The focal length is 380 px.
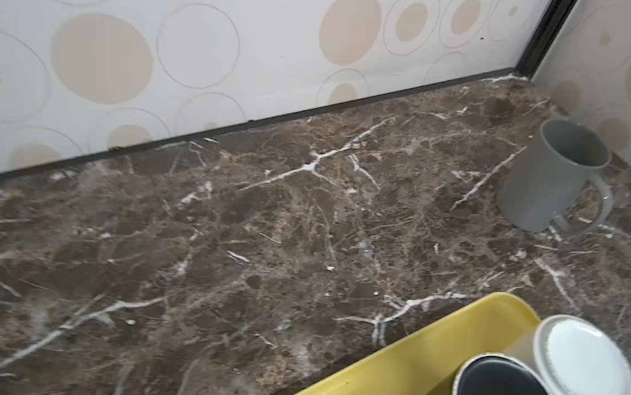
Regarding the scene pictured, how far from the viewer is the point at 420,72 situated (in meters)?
0.694

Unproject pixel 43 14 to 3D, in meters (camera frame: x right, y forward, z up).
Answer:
(-0.280, 0.403, 0.176)

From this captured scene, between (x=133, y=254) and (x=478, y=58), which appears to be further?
(x=478, y=58)

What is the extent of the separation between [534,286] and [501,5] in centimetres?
47.7

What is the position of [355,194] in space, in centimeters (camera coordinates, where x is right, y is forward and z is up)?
(5.4, 49.7, 0.2)

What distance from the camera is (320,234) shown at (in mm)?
451

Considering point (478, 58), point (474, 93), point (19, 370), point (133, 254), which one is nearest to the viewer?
point (19, 370)

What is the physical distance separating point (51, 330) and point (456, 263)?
42.6 centimetres

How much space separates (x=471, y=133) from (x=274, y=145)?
12.53 inches

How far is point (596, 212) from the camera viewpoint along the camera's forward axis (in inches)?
20.57

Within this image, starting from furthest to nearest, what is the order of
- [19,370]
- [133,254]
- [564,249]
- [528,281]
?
[564,249], [528,281], [133,254], [19,370]

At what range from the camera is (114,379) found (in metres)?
0.330

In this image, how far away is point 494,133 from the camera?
2.008ft

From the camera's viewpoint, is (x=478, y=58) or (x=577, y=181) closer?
(x=577, y=181)

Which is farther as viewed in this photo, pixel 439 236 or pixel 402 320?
pixel 439 236

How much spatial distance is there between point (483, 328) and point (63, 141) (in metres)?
0.549

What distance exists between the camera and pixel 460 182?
0.532 m

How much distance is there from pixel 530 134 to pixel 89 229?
25.61 inches

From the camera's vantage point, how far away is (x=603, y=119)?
0.692 m

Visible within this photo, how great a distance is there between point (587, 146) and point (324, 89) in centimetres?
37.7

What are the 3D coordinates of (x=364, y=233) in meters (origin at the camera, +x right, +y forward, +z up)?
(0.061, 0.459, -0.042)

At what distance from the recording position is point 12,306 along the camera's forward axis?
0.362m

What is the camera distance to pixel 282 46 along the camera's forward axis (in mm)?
545
